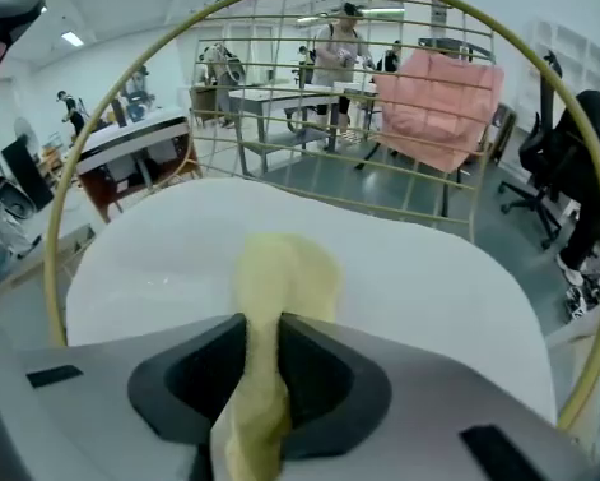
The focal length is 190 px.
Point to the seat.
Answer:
(418, 268)

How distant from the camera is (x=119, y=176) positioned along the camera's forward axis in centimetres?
82.4

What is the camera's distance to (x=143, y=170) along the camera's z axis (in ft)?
2.598

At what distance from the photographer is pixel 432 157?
858 mm

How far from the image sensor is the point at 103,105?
0.413 ft

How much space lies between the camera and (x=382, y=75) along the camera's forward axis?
2.635 feet

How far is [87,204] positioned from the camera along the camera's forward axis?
1345 millimetres

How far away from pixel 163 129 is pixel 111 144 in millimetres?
250

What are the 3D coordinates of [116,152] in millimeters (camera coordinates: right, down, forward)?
(-774, -363, 534)

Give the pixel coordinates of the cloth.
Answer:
(284, 268)

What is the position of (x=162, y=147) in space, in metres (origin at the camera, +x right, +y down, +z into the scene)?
(-0.861, -0.583, 0.927)

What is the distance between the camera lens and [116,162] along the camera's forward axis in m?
0.768

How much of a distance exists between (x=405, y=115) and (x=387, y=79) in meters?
0.233

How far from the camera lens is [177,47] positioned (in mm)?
2880
